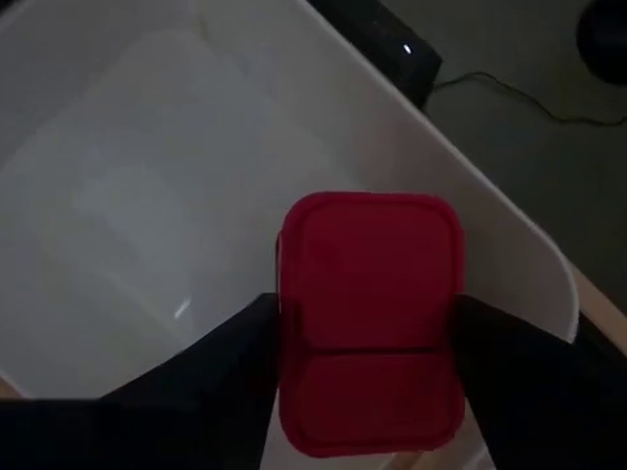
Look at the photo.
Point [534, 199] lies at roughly 1.039 meters from the camera.
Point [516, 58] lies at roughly 1.051 meters from the camera.
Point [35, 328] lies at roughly 0.179 meters from the camera.
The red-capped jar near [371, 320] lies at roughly 0.105 meters from the camera.
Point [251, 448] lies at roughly 0.081 meters from the camera.
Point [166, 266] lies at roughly 0.182 meters from the camera.
